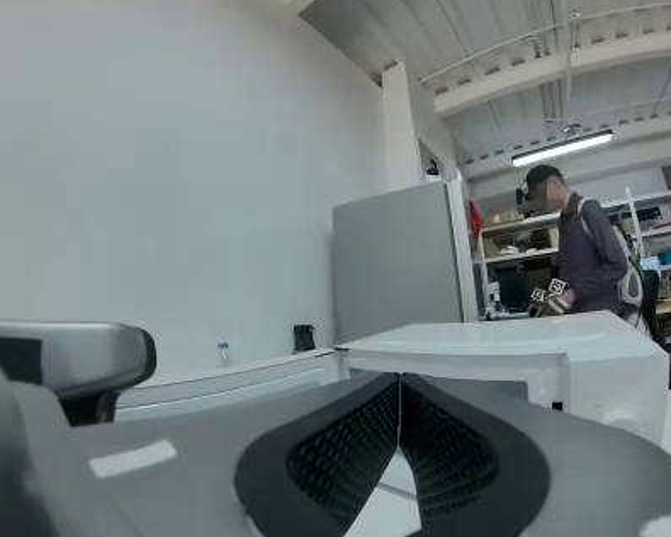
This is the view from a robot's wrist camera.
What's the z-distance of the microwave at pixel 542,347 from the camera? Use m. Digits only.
0.215

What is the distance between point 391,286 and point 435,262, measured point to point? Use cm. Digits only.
18.2

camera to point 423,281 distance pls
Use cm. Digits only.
82.2

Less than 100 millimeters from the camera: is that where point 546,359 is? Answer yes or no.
No.

